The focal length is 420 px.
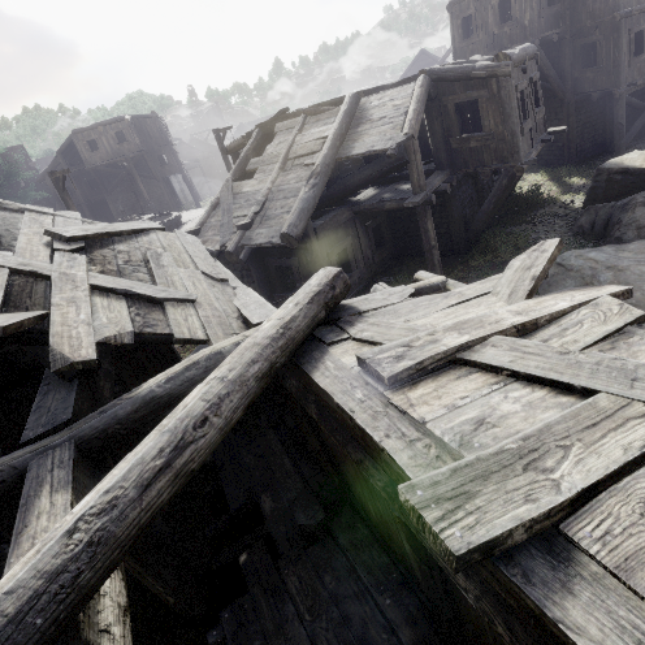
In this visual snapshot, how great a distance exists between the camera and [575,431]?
8.13ft

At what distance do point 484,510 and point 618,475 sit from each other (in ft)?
2.77

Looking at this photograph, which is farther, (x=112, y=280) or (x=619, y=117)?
(x=619, y=117)

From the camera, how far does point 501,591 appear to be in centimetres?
214

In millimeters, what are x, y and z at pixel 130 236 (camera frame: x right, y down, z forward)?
(-3377, -1550, 7522)

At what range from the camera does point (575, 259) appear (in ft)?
32.0

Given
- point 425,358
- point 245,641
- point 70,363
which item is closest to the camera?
point 425,358

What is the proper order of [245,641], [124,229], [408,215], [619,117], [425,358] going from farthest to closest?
[619,117] > [408,215] > [124,229] > [245,641] > [425,358]

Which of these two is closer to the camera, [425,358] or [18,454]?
[425,358]

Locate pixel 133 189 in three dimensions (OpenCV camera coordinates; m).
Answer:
(-17.74, -12.66, 39.85)

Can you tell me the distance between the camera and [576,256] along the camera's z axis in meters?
9.78

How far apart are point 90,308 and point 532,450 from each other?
4630 millimetres

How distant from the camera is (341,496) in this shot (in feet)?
20.8

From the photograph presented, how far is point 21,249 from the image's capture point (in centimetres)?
581

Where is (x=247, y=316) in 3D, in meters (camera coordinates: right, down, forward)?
(-0.95, -0.09, 5.45)

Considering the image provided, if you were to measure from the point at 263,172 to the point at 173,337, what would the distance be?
10690mm

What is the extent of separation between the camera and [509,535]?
75.3 inches

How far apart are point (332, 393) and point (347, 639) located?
9.97 ft

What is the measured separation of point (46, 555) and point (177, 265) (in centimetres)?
505

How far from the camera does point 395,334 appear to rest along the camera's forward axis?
4.07 meters

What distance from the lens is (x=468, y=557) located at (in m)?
1.84

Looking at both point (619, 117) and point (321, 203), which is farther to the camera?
point (619, 117)

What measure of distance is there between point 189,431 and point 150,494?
1.55 feet
